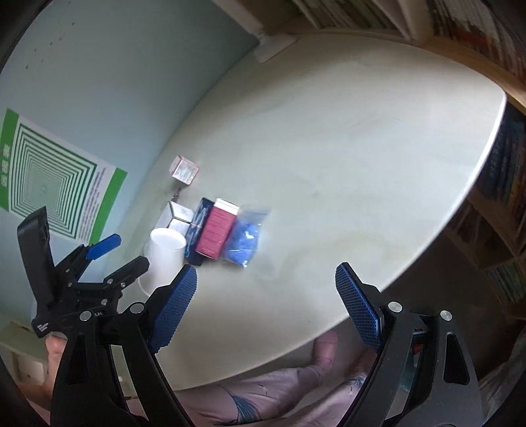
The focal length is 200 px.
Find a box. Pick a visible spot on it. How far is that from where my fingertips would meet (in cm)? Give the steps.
Where the fingertips would meet: at (267, 269), depth ~ 12.9 cm
Box: at (222, 218), depth ~ 24.2 cm
Ahead = object depth - fingertip depth = 24.2 - 12.9 = 11.3 cm
Right of the fingertips ~ -5.5 cm
Down from the fingertips ~ -3.1 cm
Distance = sqrt(ahead**2 + right**2 + down**2) = sqrt(11.3**2 + (-5.5)**2 + (-3.1)**2) = 12.9 cm
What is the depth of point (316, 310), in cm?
16.9
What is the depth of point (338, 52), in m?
0.259
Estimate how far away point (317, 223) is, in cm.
19.8
